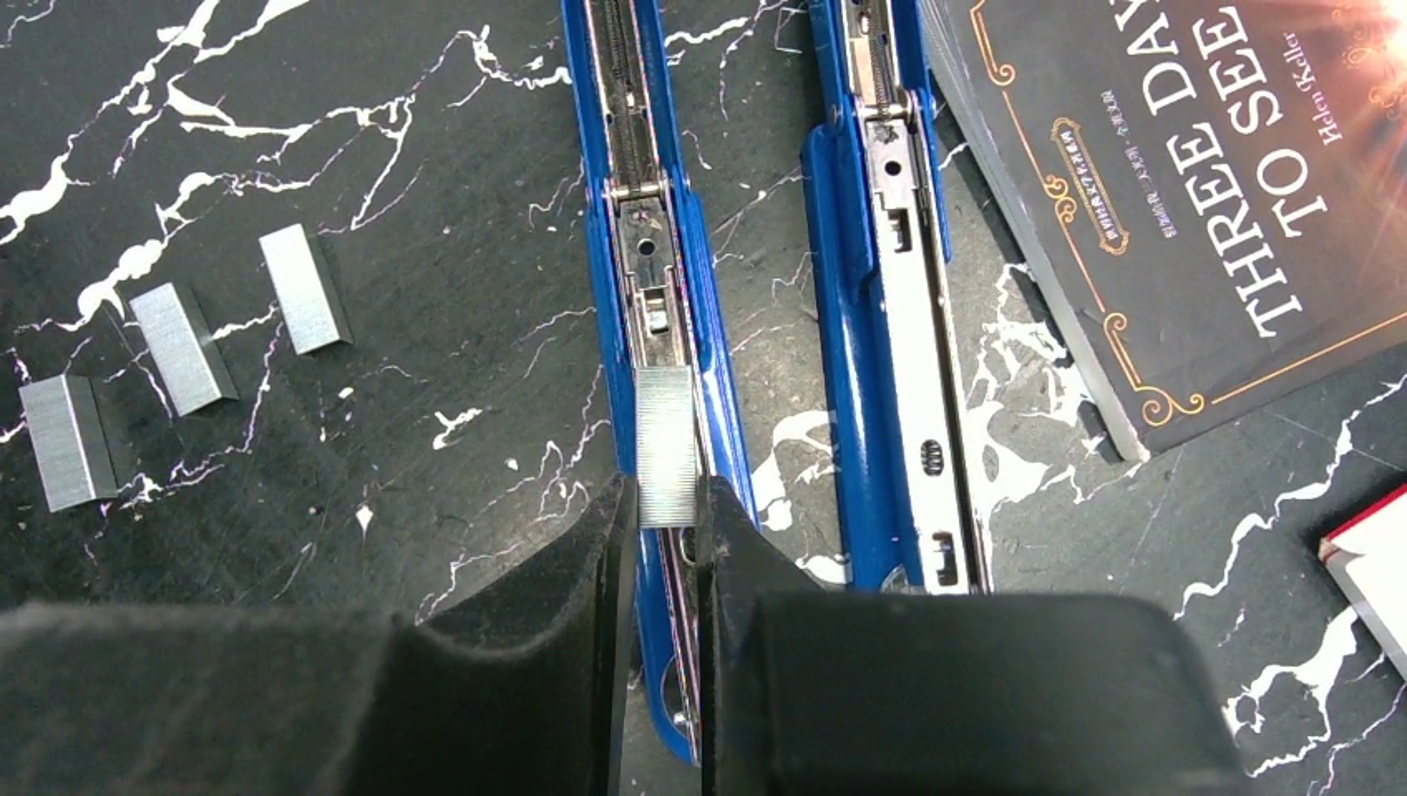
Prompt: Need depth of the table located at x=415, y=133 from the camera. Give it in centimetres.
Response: Maybe 20.2 centimetres.

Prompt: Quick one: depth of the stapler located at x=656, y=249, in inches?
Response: Estimated at 6.8 inches.

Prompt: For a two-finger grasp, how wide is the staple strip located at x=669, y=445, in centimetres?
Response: 1.3 centimetres

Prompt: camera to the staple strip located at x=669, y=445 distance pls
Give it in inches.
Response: The depth is 6.0 inches.

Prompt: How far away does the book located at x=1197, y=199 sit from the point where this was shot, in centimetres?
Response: About 19.0 centimetres.

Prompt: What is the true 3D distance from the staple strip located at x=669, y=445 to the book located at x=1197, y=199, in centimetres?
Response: About 15.7 centimetres.

